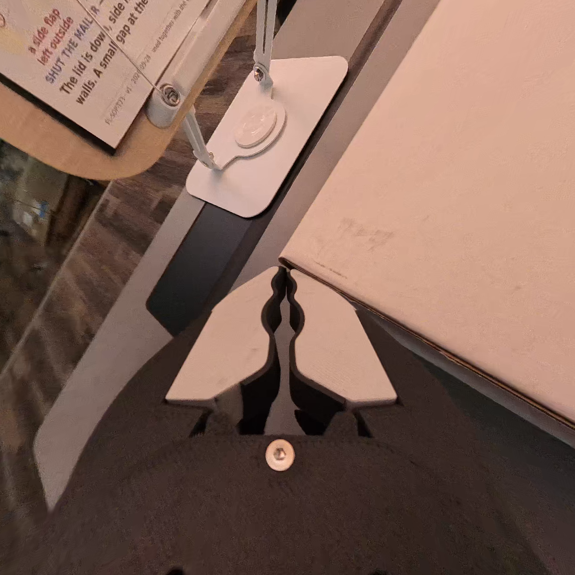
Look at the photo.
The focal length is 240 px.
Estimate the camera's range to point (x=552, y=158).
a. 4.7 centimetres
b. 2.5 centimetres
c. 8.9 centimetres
c.
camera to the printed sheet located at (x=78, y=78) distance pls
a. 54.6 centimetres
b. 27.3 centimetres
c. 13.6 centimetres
c.
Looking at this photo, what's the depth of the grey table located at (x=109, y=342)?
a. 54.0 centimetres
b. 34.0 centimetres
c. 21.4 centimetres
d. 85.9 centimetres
b.
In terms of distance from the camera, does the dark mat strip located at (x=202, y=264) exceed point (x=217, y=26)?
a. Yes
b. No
a.
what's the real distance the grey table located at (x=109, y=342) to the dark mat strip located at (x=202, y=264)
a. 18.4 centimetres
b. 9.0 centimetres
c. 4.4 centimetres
a.
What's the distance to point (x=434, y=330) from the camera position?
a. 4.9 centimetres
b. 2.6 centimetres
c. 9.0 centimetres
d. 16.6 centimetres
c.
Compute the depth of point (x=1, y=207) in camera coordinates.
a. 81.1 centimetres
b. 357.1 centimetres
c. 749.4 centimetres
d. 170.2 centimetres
b.
